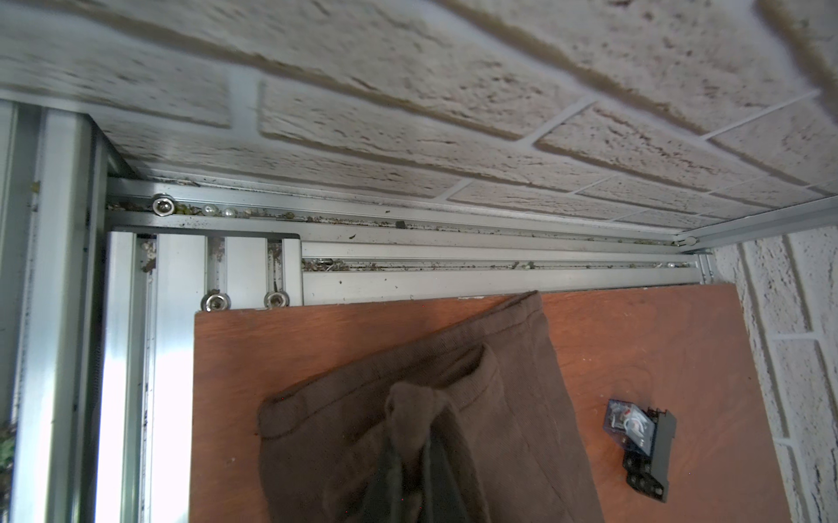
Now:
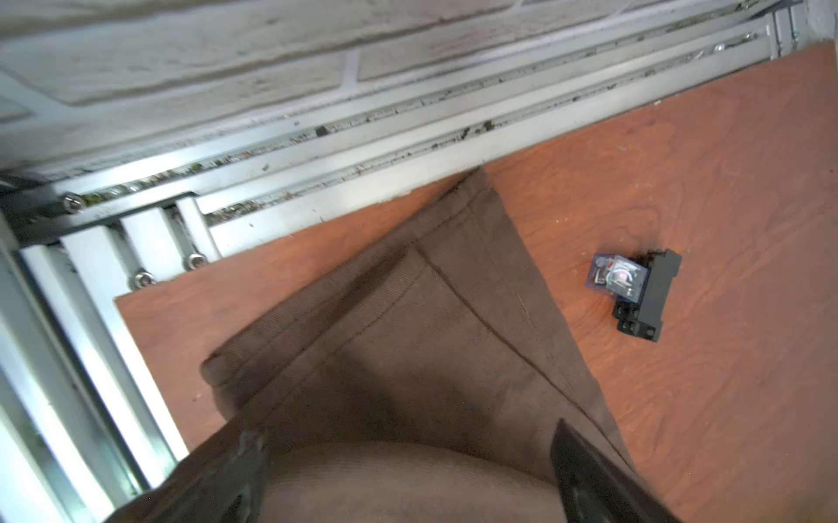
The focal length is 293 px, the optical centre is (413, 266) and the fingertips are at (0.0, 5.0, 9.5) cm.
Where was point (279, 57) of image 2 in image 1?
[425, 164]
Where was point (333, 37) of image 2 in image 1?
[467, 166]
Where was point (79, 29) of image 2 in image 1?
[342, 95]
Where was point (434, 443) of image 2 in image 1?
out of view
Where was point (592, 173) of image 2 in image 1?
[607, 327]
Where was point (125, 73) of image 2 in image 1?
[327, 130]
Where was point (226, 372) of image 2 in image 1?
[291, 420]
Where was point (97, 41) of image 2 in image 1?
[342, 106]
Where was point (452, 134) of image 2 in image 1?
[506, 262]
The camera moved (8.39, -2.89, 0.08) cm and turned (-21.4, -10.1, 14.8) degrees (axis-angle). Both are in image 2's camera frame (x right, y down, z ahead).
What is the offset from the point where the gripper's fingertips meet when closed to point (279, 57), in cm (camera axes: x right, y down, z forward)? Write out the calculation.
Same point in image 1: (425, 164)
Lens distortion: small
Without the rotation = (425, 164) rotated by (21.4, 10.1, -14.8) degrees = (437, 5)
Disparity in x = 437 - 279 = 158 px
Pixels from centre = 437 - 413 = 24 px
Depth = (focal length * move right - pixels from centre * move ahead) / disparity = (293 * 8.39 - 24 * 0.08) / 158 = (2458.27 - 1.92) / 158 = 2456.35 / 158 = 15.5 cm
Right of the camera: about -7.1 cm
Down from the camera: about -10.4 cm
Offset = (right, down, depth) - fingertips = (-7.1, -10.4, 15.5) - (0.0, 5.0, 9.5) = (-7.1, -15.4, 6.0) cm
Between the fingers? no
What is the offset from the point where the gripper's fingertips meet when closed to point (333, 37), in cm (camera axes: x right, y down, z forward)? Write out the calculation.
Same point in image 1: (467, 166)
Lens distortion: small
Without the rotation = (467, 166) rotated by (21.4, 10.1, -14.8) degrees = (491, -14)
Disparity in x = 491 - 333 = 158 px
Pixels from centre = 491 - 413 = 78 px
Depth = (focal length * move right - pixels from centre * move ahead) / disparity = (293 * 8.39 - 78 * 0.08) / 158 = (2458.27 - 6.24) / 158 = 2452.03 / 158 = 15.5 cm
Right of the camera: about -4.3 cm
Down from the camera: about -11.4 cm
Offset = (right, down, depth) - fingertips = (-4.3, -11.4, 15.5) - (0.0, 5.0, 9.5) = (-4.3, -16.4, 6.0) cm
Between the fingers? no
